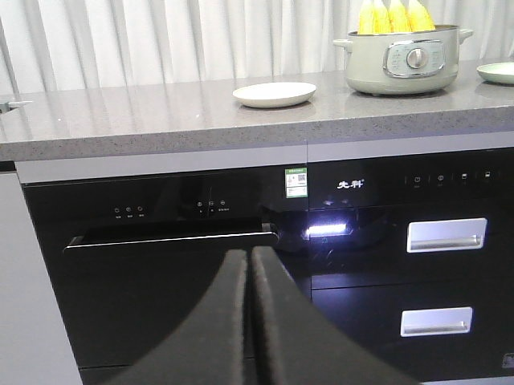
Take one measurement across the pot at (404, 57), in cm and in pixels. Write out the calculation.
True size ≈ 12.4 cm
Edge pixels: (402, 33), (407, 93)
Size in the image = √((407 − 402)² + (93 − 33)²) = 60 px
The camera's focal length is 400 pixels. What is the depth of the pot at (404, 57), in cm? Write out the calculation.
Depth = focal length × true size / size in the image = 400 × 12.4 / 60 = 82.7 cm
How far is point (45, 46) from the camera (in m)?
1.332
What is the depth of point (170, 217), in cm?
84.3
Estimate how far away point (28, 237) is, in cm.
84.5
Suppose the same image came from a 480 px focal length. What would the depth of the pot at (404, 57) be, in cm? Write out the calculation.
Depth = focal length × true size / size in the image = 480 × 12.4 / 60 = 99.2 cm
